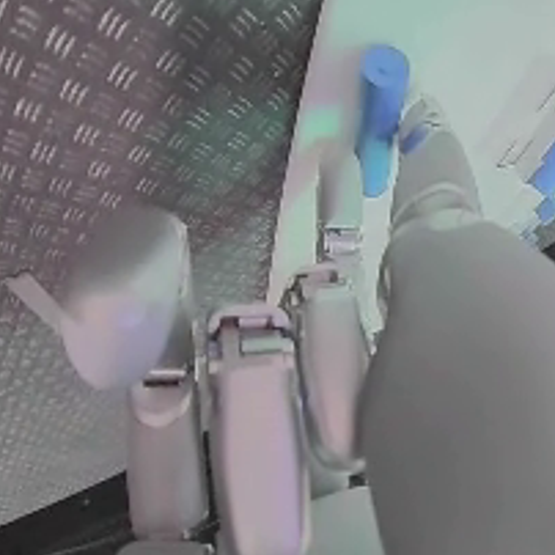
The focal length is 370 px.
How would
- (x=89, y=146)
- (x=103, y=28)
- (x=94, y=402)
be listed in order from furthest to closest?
(x=94, y=402)
(x=89, y=146)
(x=103, y=28)

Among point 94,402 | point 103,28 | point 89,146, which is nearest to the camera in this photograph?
point 103,28

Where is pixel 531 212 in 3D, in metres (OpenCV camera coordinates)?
(0.239, -0.050, 0.291)

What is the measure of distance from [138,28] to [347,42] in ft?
0.178

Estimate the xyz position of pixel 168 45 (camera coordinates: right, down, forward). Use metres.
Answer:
(-0.029, -0.043, 0.084)

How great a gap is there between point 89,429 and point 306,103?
0.251 m

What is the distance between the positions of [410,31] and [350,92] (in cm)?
2.4

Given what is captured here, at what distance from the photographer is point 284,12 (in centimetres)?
8.7

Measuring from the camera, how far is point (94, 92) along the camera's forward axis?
0.281 ft

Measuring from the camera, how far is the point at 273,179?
139mm

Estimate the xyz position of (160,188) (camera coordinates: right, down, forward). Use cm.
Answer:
(-3.9, -2.2, 12.0)

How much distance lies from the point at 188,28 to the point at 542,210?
33.0cm

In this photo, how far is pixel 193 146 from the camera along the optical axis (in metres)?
0.112

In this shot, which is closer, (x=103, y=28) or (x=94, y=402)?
(x=103, y=28)

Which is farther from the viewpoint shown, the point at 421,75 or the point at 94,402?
the point at 94,402

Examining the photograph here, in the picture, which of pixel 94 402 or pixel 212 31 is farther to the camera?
pixel 94 402

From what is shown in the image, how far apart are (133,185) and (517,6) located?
0.137 meters

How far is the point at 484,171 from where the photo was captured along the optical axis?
0.187 meters

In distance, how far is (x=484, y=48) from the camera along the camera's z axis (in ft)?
0.356

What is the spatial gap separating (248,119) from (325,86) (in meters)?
0.025

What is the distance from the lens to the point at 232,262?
6.86 inches

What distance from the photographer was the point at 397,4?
8.7cm

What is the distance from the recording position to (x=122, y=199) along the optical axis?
0.117 meters
